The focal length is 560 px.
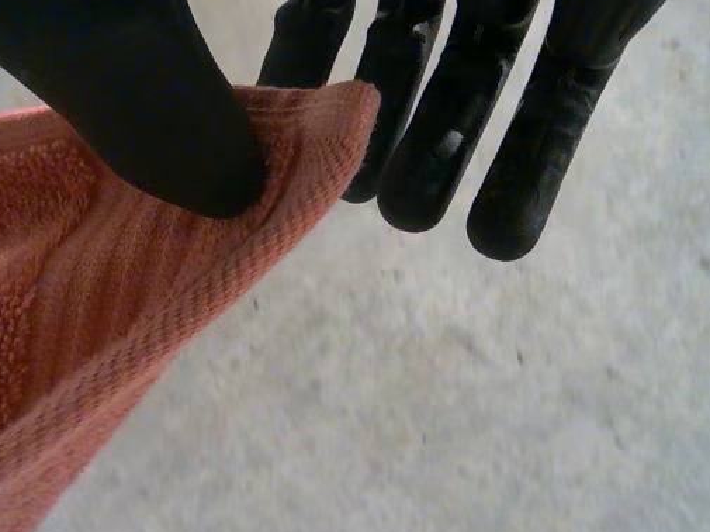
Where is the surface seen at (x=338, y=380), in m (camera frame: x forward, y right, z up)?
(0.692, -0.021, -0.141)

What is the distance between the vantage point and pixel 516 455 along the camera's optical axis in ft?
2.194

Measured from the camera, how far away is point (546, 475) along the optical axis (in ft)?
2.177

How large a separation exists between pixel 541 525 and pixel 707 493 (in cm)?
19.3

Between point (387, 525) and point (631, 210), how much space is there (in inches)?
19.64

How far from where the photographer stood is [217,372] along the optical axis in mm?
697

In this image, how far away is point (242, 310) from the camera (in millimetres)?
712

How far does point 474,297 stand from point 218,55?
1.633 ft

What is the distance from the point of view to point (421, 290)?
2.337 ft

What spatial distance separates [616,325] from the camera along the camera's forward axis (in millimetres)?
698

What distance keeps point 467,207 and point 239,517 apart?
1.557 feet

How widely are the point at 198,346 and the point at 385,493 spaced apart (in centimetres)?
28.9

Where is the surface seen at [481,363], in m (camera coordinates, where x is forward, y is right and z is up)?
(0.692, 0.155, -0.119)

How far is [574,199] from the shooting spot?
733mm

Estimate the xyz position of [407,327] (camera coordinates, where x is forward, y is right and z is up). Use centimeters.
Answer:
(70.3, 6.5, -7.6)

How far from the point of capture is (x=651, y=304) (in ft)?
2.304

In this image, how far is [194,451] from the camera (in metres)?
0.678

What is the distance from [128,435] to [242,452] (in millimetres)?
145
